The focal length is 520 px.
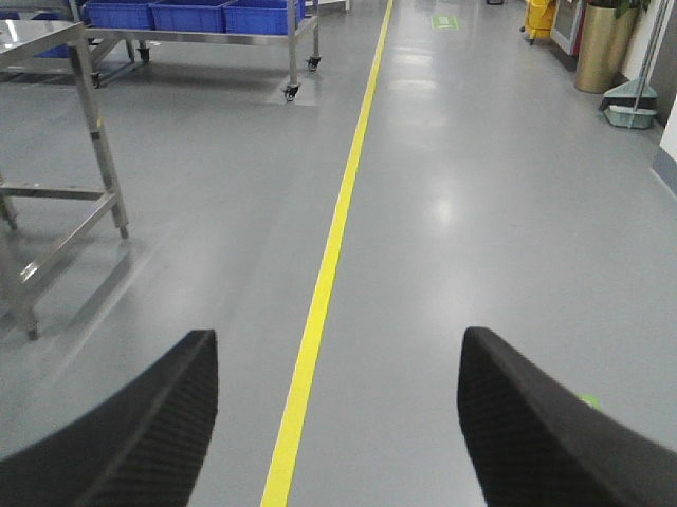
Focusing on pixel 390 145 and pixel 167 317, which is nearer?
pixel 167 317

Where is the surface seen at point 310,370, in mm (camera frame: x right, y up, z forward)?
(-75, -373, 1452)

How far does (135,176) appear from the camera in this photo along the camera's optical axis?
2.49 meters

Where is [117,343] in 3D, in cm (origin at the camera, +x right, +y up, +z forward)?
(-64.3, -31.6, 154.0)

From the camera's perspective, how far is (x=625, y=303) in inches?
67.57

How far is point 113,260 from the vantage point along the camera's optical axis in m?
1.91

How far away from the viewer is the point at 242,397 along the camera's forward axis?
1.37 metres

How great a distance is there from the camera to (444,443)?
4.133 feet

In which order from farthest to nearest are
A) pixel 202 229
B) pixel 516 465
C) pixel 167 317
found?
pixel 202 229, pixel 167 317, pixel 516 465

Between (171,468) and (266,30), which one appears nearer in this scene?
(171,468)

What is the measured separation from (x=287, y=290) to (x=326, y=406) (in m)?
0.50

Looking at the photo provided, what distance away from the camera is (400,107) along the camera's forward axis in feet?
11.07

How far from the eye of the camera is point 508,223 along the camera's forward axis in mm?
2138

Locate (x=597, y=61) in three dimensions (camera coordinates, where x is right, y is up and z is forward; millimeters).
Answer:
(1731, 1169, 3518)

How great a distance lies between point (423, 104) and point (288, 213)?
5.373 ft

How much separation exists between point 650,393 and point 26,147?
2965mm

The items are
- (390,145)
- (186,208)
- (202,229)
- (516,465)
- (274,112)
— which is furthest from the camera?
(274,112)

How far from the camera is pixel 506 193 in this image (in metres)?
2.36

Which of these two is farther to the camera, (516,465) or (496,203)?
(496,203)

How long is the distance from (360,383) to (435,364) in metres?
0.23

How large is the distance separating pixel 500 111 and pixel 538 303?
1.93 m

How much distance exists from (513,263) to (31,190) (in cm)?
180.4

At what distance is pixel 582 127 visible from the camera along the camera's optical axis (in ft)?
10.06
